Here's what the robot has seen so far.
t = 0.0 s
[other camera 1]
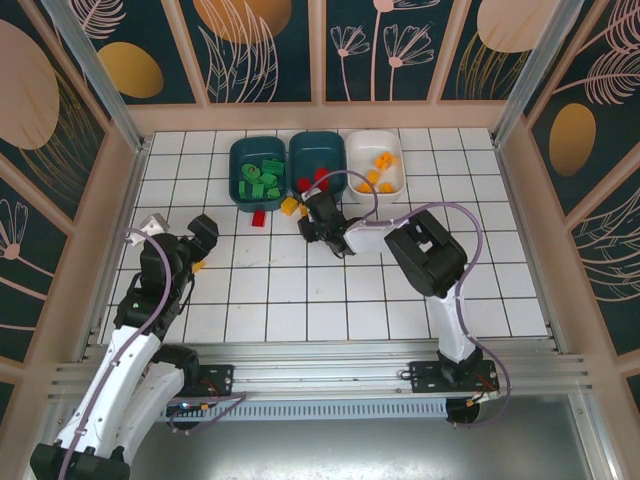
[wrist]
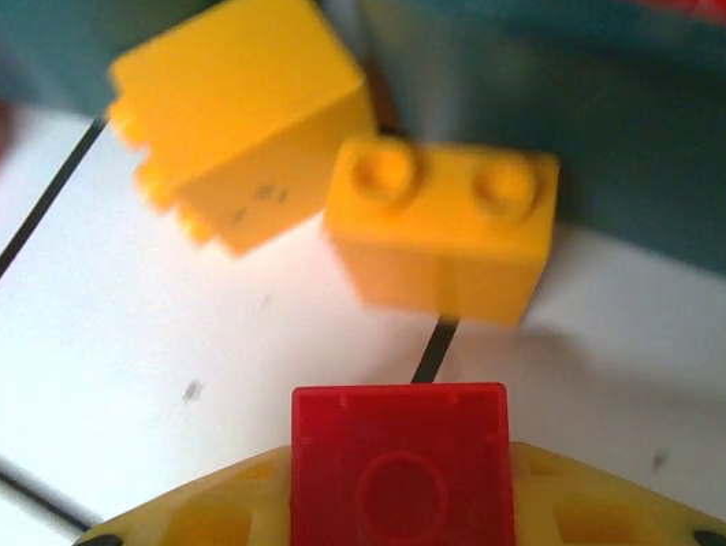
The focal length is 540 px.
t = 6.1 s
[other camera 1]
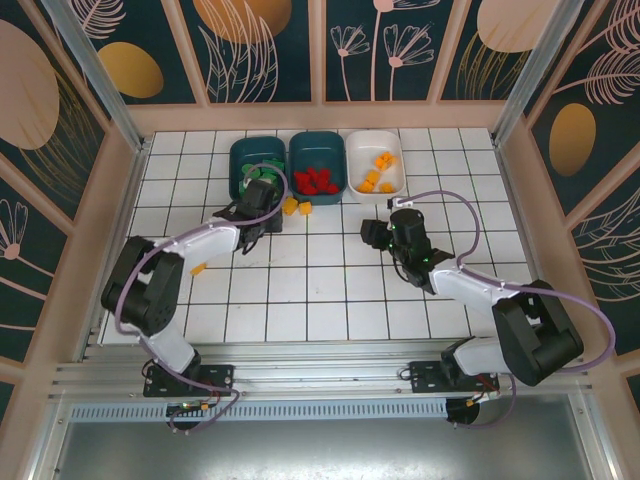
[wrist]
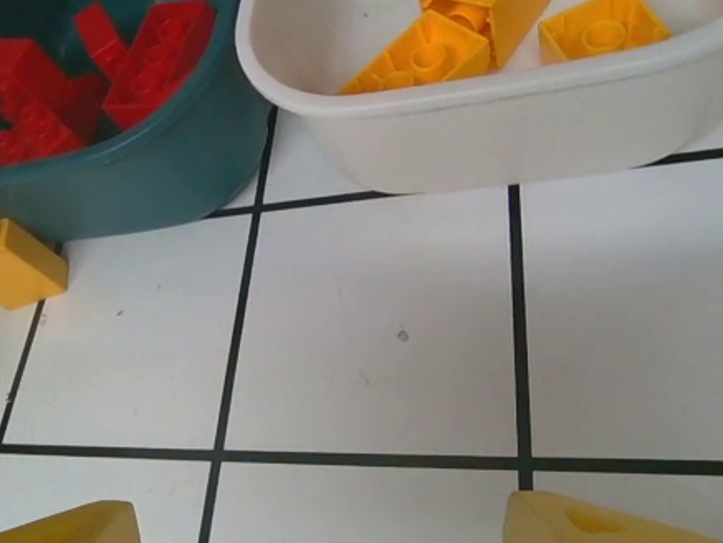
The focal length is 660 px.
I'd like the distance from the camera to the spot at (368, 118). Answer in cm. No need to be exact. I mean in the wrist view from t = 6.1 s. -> 19 cm
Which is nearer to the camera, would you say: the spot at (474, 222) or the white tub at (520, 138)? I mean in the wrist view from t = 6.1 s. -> the white tub at (520, 138)
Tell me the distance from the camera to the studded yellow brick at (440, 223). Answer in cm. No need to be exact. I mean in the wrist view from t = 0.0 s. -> 7 cm
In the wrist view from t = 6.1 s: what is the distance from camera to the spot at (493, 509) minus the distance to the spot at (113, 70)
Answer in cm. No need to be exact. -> -11 cm
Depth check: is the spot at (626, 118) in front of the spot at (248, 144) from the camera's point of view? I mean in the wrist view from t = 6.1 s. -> yes
